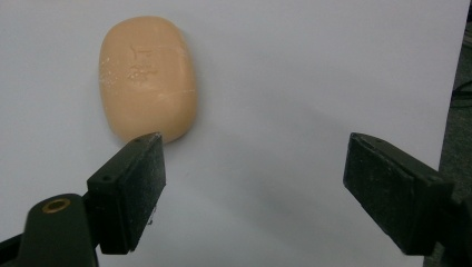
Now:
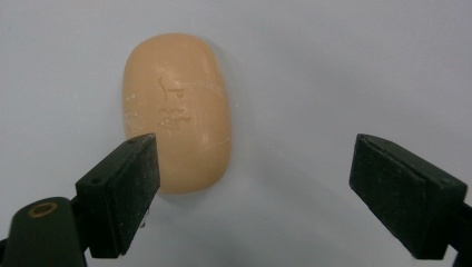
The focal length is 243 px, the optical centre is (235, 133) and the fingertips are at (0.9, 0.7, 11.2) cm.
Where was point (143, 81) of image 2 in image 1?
[116, 47]
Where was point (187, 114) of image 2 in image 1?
[155, 69]
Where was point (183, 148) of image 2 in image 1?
[150, 95]
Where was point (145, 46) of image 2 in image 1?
[119, 25]
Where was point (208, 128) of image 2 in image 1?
[173, 79]
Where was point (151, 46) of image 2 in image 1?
[125, 23]
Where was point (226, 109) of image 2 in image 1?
[190, 67]
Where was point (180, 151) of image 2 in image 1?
[148, 98]
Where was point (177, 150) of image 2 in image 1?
[144, 97]
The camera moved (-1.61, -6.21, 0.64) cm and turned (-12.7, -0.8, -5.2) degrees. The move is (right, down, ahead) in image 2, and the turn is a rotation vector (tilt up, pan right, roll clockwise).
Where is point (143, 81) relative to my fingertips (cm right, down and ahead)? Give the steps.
In image 1: (116, 47)
Lens distortion: small
Without the rotation = (116, 47) rotated by (12.7, 0.8, 5.2) degrees = (118, -31)
Disparity in y = -31 - 81 = -112 px
Pixels from centre = -31 - 133 = -164 px
Depth = (focal length · move down - pixels from centre · move ahead) / disparity = (243 · (-6.21) - (-164) · 0.64) / (-112) = (-1509.03 - (-104.96)) / (-112) = -1404.07 / (-112) = 12.5 cm
Right of the camera = (x - centre x) · depth / focal length = (143 - 235) · 12.5 / 243 = -4.7 cm
Down from the camera = (y - centre y) · depth / focal length = (81 - 133) · 12.5 / 243 = -2.7 cm
From the fingertips = (right, down, depth) - fingertips = (-4.7, -2.7, 12.5) - (0.9, 0.7, 11.2) = (-5.6, -3.4, 1.3) cm
Between the fingers? no
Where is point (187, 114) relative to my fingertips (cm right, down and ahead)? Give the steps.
In image 1: (155, 69)
Lens distortion: small
Without the rotation = (155, 69) rotated by (12.7, 0.8, 5.2) degrees = (161, -1)
Disparity in y = -1 - 114 = -115 px
Pixels from centre = -1 - 133 = -134 px
Depth = (focal length · move down - pixels from centre · move ahead) / disparity = (243 · (-6.21) - (-134) · 0.64) / (-115) = (-1509.03 - (-85.76)) / (-115) = -1423.27 / (-115) = 12.4 cm
Right of the camera = (x - centre x) · depth / focal length = (187 - 235) · 12.4 / 243 = -2.4 cm
Down from the camera = (y - centre y) · depth / focal length = (114 - 133) · 12.4 / 243 = -1.0 cm
From the fingertips = (right, down, depth) - fingertips = (-2.4, -1.0, 12.4) - (0.9, 0.7, 11.2) = (-3.3, -1.7, 1.2) cm
Between the fingers? no
